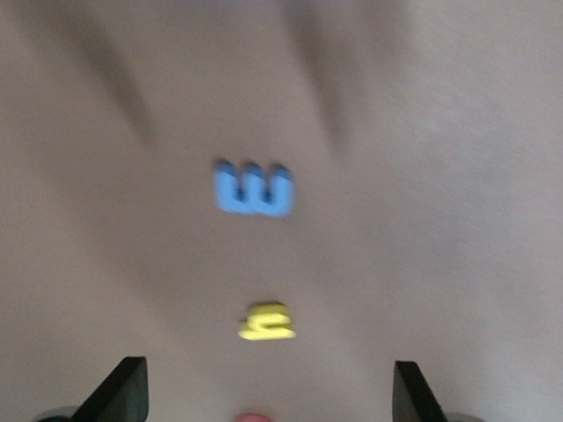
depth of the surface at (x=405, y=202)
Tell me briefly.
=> About 0.225 meters.
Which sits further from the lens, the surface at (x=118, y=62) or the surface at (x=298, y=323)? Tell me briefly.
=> The surface at (x=298, y=323) is the more distant one.
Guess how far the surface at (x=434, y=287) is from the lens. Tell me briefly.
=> I'd estimate 0.258 meters.
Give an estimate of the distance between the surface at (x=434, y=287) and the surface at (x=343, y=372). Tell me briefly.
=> Estimated: 0.104 meters.
